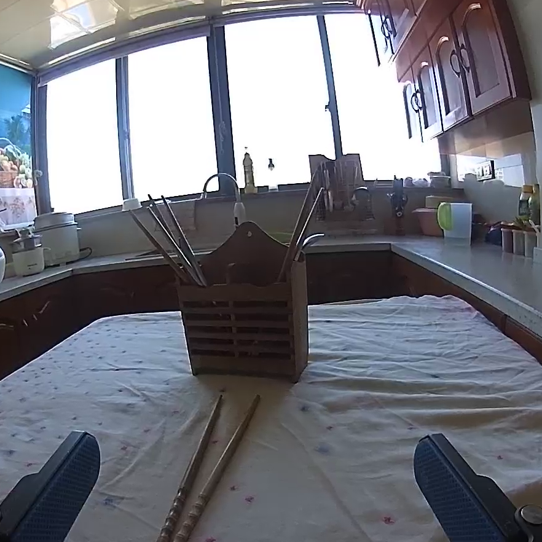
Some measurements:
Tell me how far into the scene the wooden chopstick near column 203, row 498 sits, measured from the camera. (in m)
About 0.253m

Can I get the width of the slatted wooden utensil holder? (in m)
About 0.157m

